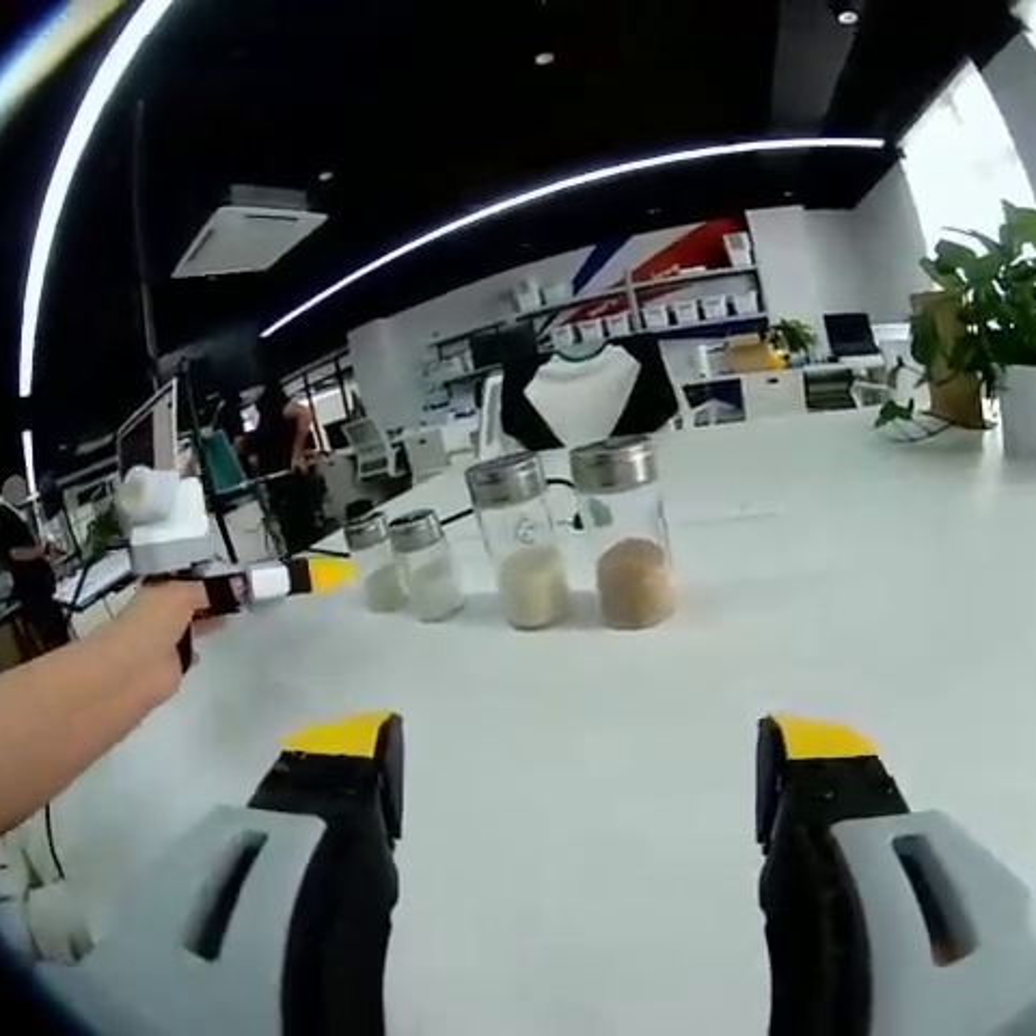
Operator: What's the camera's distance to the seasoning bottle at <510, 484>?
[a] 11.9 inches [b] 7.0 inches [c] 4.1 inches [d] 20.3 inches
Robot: a
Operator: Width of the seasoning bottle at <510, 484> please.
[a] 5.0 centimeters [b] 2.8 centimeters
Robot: a
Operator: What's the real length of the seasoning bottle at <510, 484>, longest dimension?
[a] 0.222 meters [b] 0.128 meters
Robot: b
